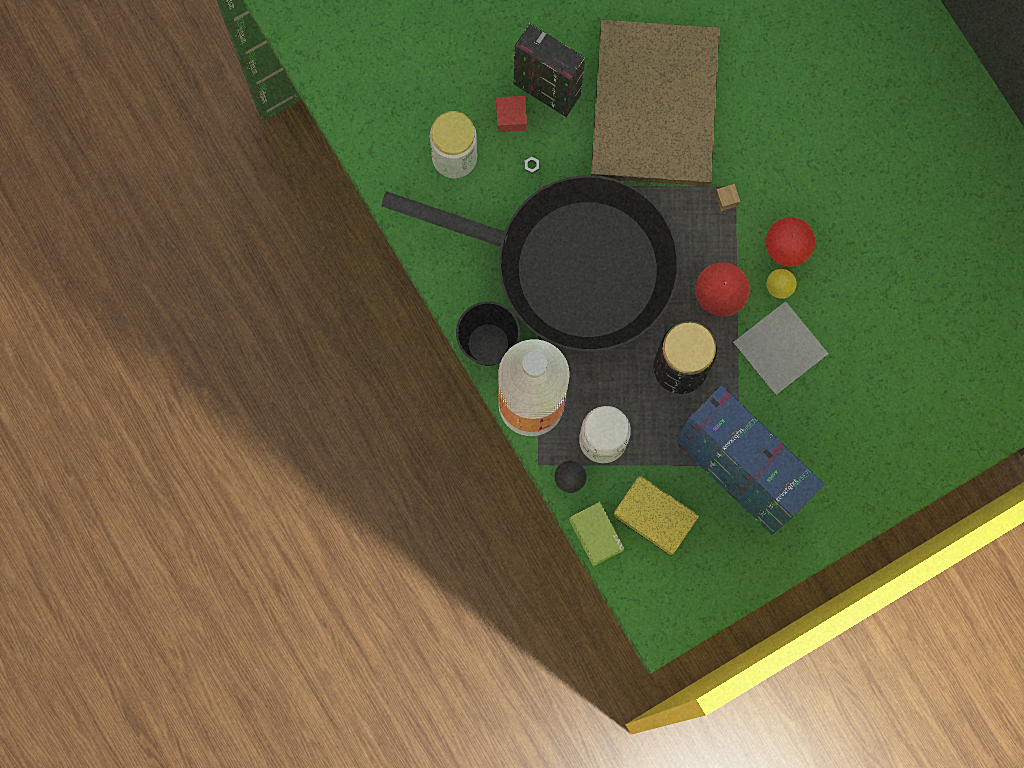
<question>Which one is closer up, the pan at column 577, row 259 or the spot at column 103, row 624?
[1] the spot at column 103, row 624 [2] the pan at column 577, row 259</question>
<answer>[2]</answer>
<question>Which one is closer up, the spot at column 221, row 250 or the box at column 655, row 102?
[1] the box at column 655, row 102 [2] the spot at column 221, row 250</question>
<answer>[1]</answer>
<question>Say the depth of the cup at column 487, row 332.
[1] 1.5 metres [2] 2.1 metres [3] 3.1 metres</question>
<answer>[3]</answer>
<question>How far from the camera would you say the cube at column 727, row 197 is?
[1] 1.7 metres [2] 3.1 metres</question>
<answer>[2]</answer>
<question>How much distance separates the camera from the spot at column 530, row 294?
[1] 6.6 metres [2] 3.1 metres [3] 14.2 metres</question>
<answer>[2]</answer>
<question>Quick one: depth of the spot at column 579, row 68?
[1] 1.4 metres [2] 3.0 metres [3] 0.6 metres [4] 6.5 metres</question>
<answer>[2]</answer>
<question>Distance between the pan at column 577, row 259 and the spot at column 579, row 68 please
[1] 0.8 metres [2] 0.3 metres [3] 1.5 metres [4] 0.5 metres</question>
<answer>[2]</answer>
